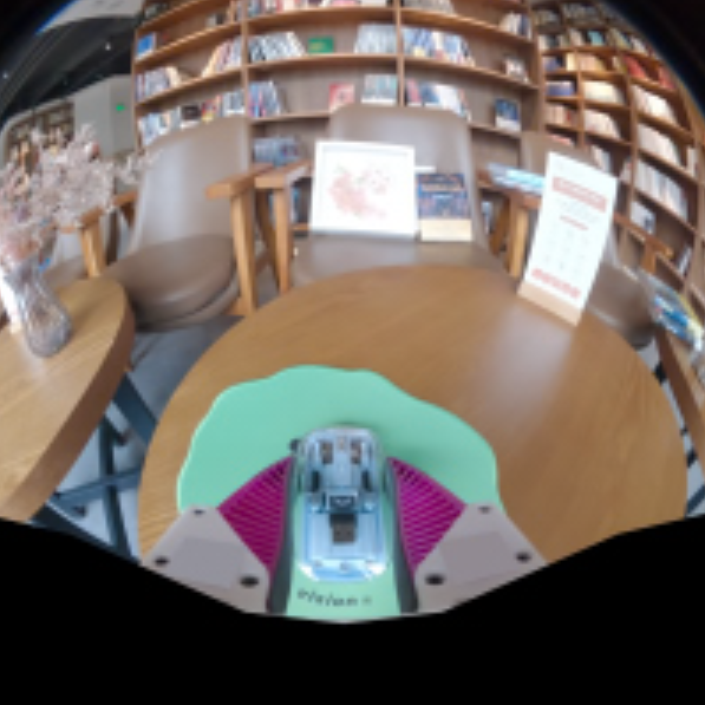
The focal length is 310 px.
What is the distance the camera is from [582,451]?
213 millimetres

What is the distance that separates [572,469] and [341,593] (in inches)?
8.19

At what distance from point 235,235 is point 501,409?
2.244ft

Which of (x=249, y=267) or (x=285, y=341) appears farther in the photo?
(x=249, y=267)

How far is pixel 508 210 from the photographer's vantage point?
904 mm

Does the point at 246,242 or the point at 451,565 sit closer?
the point at 451,565

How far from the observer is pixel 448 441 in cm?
23.4

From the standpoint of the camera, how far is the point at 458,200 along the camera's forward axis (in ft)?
2.571

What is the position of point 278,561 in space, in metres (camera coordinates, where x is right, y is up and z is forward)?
(-0.022, -0.063, 0.075)

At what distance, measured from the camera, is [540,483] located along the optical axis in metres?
0.197

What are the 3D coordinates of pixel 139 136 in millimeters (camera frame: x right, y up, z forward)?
(-1443, 1463, 1303)

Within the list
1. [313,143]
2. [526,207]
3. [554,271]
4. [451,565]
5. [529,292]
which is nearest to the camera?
[451,565]

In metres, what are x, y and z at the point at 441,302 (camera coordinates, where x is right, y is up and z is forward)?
(0.114, 0.063, 0.383)

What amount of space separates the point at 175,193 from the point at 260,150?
2.932 ft

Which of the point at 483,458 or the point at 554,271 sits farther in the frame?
the point at 554,271

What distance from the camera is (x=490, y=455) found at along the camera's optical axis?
0.727ft

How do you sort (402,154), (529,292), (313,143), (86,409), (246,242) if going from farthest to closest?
(313,143) → (402,154) → (246,242) → (529,292) → (86,409)

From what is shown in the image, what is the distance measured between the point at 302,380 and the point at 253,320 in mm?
118

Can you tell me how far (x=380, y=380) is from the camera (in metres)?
0.283

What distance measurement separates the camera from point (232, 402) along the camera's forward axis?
10.20 inches

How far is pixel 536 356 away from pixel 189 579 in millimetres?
361

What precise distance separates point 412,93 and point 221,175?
3.972ft

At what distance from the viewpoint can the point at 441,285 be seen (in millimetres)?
420
